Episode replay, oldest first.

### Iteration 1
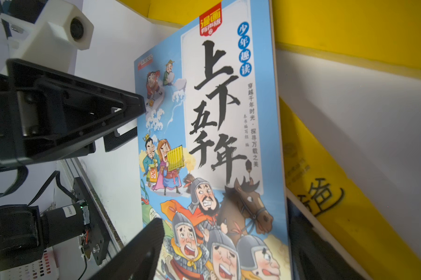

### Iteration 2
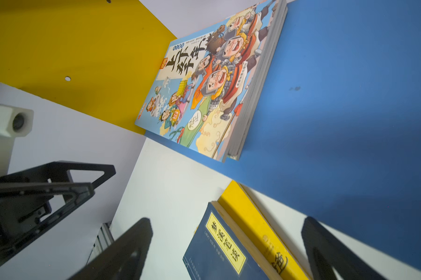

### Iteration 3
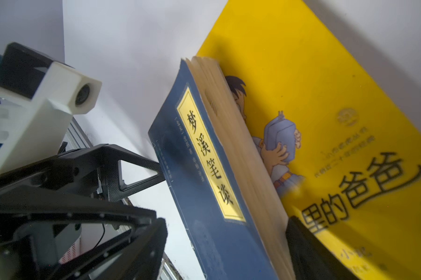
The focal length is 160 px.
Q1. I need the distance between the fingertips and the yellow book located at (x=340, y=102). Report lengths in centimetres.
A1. 9.2cm

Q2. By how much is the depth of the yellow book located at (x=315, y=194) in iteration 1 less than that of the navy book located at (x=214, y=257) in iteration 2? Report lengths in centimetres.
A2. 17.7cm

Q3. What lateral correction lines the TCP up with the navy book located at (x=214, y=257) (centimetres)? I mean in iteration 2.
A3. 1.9cm left

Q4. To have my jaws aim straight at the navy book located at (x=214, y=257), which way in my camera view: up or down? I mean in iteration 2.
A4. Down

